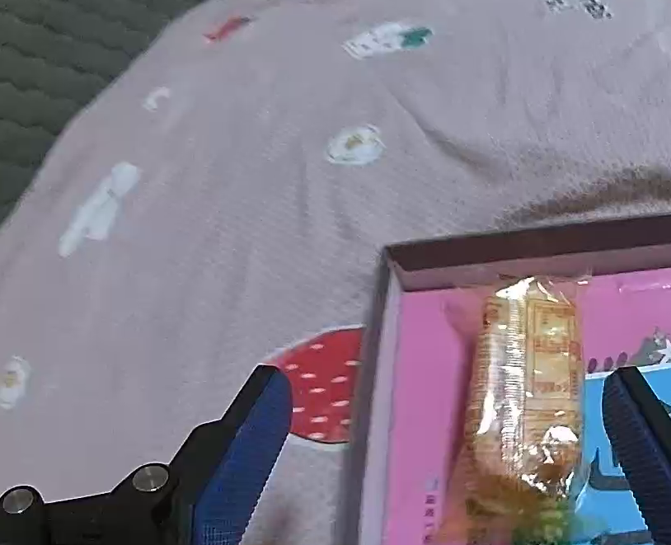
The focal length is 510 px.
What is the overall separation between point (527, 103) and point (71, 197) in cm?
36.5

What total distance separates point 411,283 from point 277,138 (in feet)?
0.554

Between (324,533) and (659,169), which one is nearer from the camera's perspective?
(324,533)

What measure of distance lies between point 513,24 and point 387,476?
34.4cm

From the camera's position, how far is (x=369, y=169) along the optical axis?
28.6cm

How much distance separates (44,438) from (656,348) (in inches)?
12.13

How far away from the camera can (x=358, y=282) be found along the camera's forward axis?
0.243 m

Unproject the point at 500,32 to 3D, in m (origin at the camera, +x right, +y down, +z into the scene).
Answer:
(0.121, -0.185, 0.346)

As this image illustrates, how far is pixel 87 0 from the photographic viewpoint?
2.016 feet

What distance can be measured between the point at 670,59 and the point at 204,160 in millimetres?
335

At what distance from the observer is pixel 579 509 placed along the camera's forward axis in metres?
0.147

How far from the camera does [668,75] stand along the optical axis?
0.834 ft

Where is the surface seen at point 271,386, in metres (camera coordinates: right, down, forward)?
(-0.015, 0.025, 0.109)

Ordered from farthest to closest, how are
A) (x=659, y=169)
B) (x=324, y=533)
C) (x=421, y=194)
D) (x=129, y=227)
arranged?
1. (x=129, y=227)
2. (x=421, y=194)
3. (x=659, y=169)
4. (x=324, y=533)

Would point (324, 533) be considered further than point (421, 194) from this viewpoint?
No

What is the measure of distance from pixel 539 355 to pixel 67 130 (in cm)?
51.9

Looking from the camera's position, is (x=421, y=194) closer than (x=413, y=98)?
Yes

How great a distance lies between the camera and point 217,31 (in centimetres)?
54.6

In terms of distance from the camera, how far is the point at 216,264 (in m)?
0.284

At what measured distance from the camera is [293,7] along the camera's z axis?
52.4 cm

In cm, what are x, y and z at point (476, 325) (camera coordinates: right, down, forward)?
(5.8, 2.2, 20.7)

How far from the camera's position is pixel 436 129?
0.285 metres

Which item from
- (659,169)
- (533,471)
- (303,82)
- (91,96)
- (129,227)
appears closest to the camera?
(533,471)
